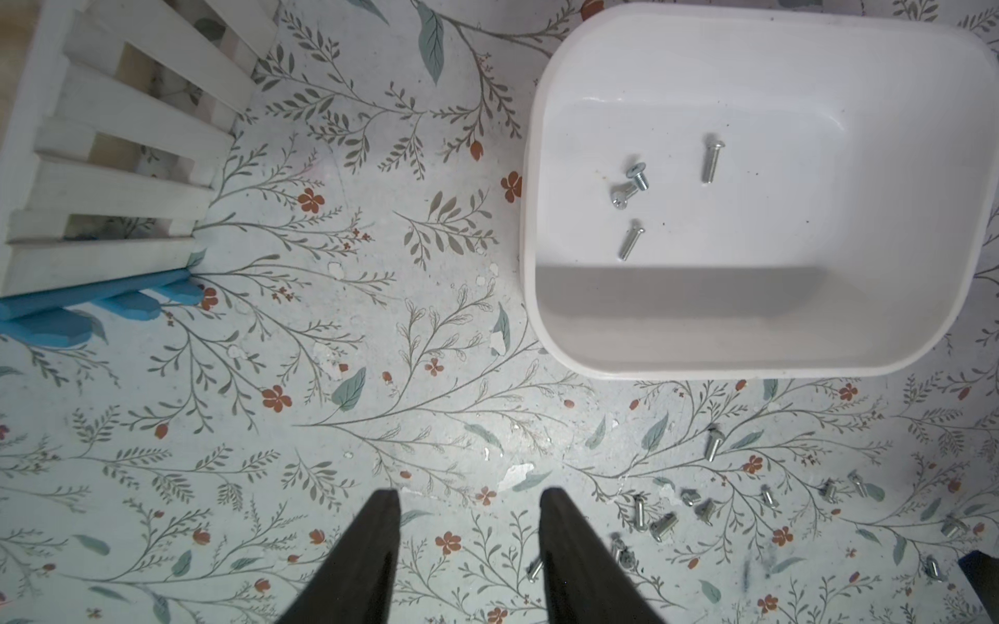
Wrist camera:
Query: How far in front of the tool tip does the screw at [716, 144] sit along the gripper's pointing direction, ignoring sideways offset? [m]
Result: 0.175 meters
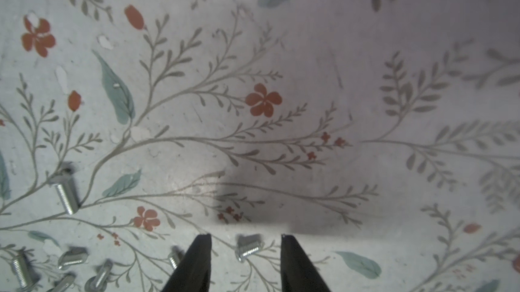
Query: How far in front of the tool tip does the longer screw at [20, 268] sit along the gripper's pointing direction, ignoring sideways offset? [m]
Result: 0.016 meters
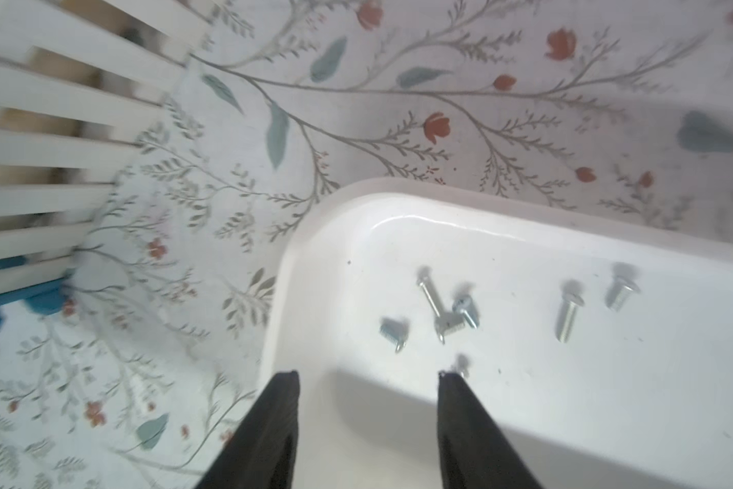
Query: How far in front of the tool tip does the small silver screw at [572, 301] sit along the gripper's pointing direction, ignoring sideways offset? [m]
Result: 0.074 meters
